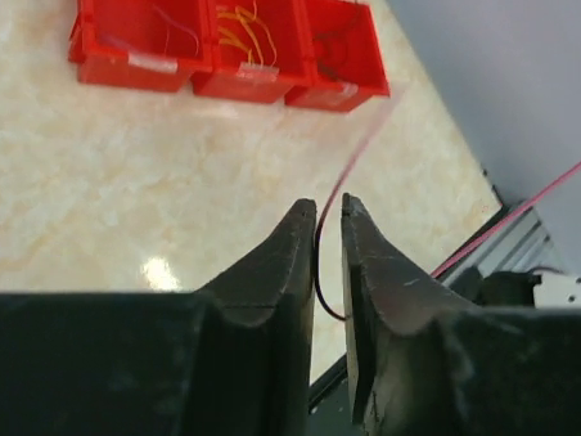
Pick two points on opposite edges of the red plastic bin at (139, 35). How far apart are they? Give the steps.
Physical size ≈ 12.4 cm
Edge pixels: (79, 8), (207, 8)
Size in pixels = 207 − 79 = 128 px
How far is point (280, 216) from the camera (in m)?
0.577
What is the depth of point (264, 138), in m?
0.602
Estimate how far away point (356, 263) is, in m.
0.094
